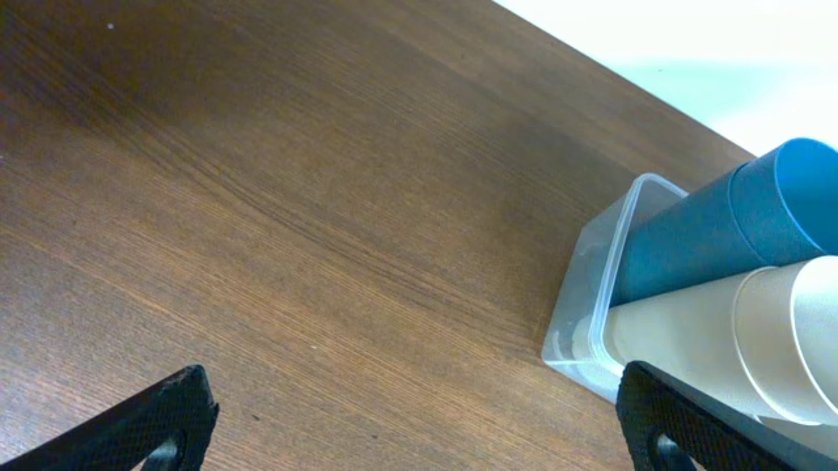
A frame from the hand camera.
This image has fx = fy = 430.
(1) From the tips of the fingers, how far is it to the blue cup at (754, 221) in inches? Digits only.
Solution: 10.9
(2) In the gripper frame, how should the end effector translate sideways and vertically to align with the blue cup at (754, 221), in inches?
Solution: 8.4 right, then 1.5 down
